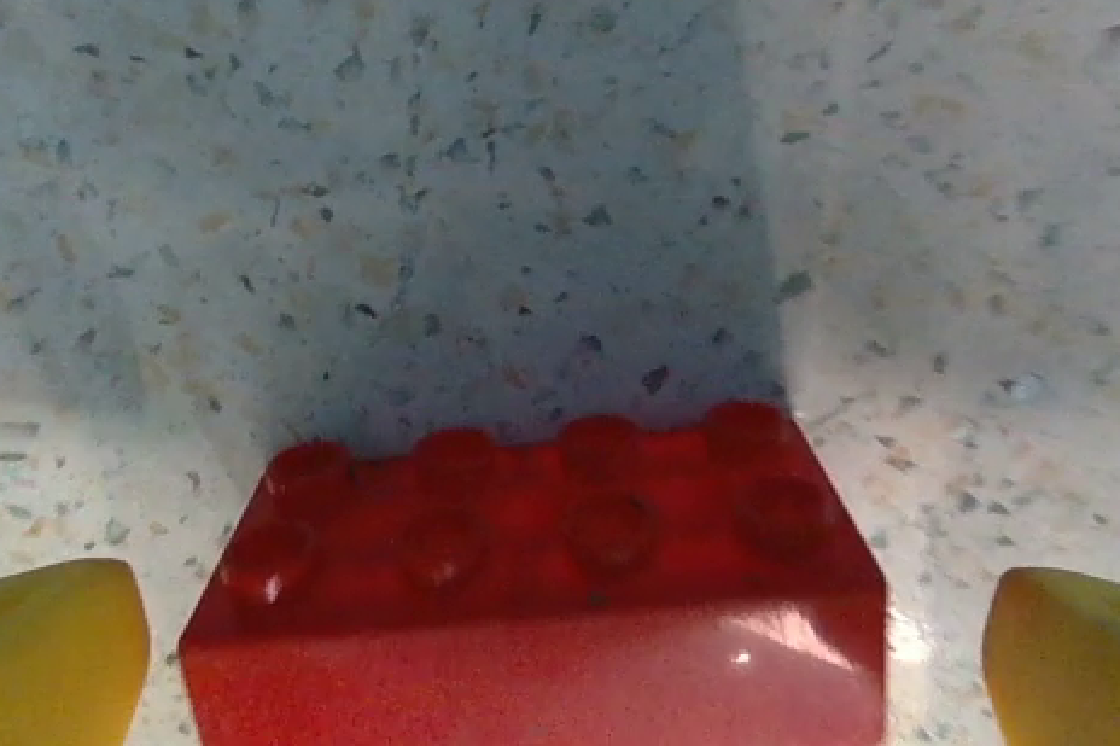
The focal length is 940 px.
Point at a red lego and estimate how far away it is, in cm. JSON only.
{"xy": [537, 599], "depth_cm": 8.4}
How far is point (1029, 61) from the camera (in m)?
0.10
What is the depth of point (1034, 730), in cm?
8.4
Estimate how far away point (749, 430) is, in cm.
10.1
